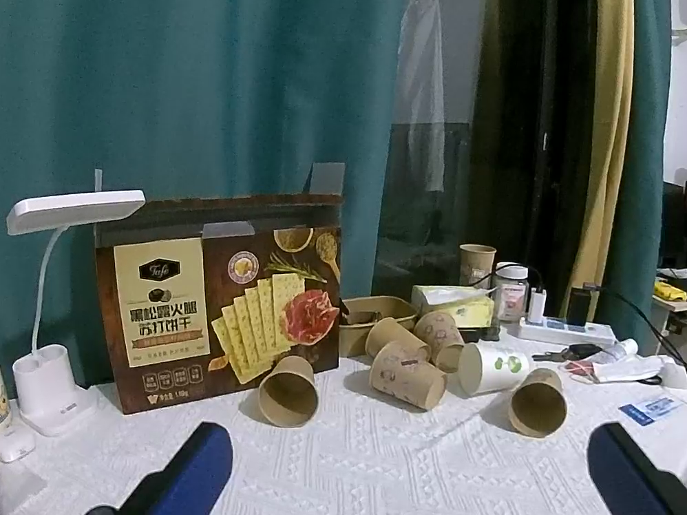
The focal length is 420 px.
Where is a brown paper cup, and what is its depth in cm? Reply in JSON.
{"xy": [399, 372], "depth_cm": 53.2}
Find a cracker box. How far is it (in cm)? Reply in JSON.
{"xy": [208, 288], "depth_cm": 47.6}
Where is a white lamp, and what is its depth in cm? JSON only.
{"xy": [51, 400], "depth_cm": 38.3}
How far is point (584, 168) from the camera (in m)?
1.139
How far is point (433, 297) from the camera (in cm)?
71.1
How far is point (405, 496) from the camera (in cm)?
38.7
